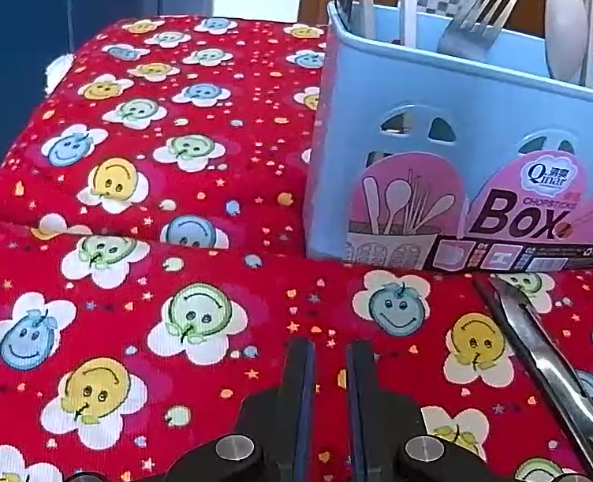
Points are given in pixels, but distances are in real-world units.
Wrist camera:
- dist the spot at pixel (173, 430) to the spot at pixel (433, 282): 13.6cm
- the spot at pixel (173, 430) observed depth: 16.0cm
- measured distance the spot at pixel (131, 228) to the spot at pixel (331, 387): 13.6cm
